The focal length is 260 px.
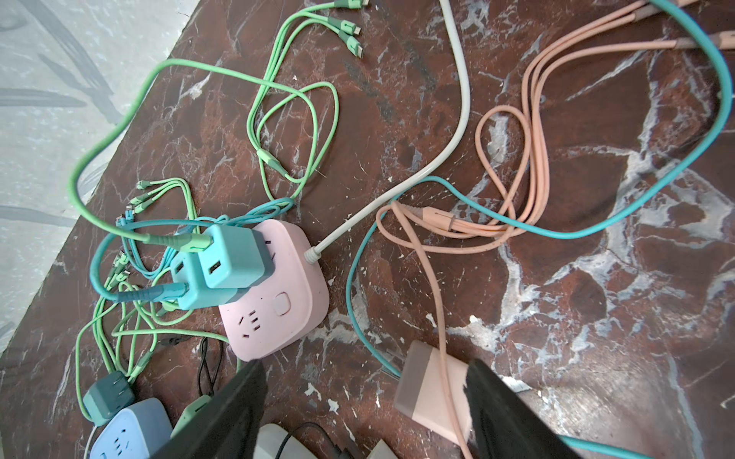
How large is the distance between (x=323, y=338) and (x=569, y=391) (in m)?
0.175

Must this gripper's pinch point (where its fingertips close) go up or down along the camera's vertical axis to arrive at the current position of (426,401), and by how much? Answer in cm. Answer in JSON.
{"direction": "down", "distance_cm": 4.9}

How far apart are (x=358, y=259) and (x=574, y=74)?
7.76 inches

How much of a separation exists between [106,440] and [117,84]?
448mm

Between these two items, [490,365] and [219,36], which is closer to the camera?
[490,365]

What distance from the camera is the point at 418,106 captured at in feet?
0.713

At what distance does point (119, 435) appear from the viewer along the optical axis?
270 millimetres

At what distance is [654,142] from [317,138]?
245 millimetres

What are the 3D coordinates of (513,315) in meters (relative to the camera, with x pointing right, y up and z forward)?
(0.098, -0.055, 0.172)

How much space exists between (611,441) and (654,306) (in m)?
0.076

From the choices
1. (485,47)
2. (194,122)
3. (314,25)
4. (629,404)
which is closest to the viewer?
(629,404)

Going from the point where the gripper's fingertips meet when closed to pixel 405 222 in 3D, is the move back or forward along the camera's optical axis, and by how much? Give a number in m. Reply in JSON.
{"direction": "forward", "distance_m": 0.105}

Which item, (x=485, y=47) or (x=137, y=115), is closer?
(x=485, y=47)

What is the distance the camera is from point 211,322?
0.926 ft

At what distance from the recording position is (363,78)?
24.2 cm

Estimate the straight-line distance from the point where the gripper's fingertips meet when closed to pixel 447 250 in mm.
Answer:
119

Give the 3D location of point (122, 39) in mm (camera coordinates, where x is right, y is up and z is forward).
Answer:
(-350, 253, 369)

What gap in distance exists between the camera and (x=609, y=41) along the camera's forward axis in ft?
0.554

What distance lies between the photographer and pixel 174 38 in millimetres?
404

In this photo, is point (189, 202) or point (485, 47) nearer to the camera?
point (485, 47)

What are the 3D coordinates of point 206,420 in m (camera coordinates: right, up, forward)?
(-0.041, -0.046, 0.066)

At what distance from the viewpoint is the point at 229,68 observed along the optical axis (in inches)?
12.71

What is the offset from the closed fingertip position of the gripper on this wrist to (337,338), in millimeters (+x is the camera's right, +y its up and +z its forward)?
(-23, -37, 126)

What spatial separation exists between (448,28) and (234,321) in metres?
0.290

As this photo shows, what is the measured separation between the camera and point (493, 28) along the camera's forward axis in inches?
7.88

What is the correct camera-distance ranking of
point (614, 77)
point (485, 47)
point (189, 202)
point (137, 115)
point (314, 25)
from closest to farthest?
point (614, 77) < point (485, 47) < point (314, 25) < point (189, 202) < point (137, 115)

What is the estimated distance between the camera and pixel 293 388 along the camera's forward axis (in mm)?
232
